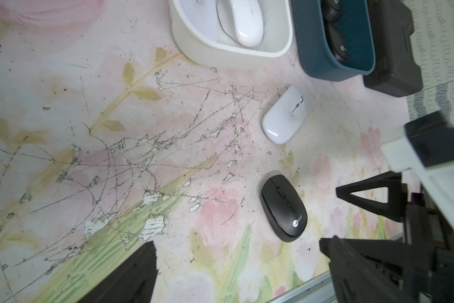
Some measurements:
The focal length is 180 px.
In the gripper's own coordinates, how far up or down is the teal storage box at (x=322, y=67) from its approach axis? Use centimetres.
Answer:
up 6.4 centimetres
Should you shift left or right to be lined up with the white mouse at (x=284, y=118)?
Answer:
right
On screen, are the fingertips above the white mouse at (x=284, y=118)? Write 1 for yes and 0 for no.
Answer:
0
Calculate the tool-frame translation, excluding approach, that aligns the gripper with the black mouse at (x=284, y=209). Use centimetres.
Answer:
right 6.0 centimetres and down 10.5 centimetres
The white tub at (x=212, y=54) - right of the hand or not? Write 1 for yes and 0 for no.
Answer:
0
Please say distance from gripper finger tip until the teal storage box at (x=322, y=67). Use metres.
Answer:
~0.328 metres
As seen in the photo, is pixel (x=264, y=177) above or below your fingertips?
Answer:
above
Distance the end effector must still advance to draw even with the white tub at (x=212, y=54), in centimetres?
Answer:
~17.3 centimetres
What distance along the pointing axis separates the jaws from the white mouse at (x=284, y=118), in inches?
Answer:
~8.5 inches
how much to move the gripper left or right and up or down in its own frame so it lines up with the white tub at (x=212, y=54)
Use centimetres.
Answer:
left 3.6 centimetres and up 8.5 centimetres
